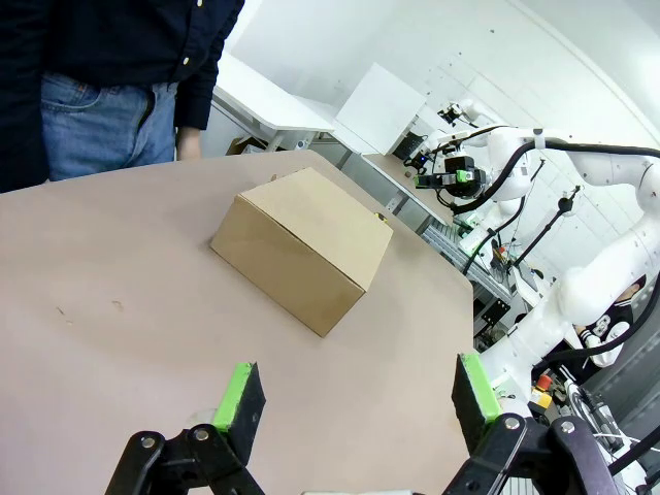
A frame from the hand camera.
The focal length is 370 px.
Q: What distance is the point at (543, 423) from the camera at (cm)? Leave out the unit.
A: 83.9
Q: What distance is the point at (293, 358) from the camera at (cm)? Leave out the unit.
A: 38.7
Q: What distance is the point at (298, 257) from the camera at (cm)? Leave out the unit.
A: 40.9
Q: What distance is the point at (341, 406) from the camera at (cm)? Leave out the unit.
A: 37.3
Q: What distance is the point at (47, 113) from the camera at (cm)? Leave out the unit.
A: 38.3
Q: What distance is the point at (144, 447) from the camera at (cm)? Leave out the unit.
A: 8.7
